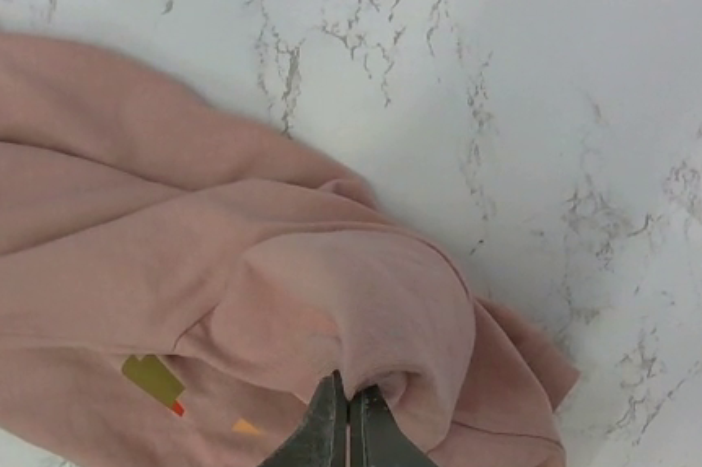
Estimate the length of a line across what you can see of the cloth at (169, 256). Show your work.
Real size ≈ 19.3 cm
Endpoints: (66, 456), (241, 119)
Size in pixels = sqrt((241 - 66)^2 + (456 - 119)^2) = 380 px
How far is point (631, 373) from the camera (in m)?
0.31
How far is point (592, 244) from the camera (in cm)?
31.1
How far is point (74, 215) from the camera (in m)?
0.30
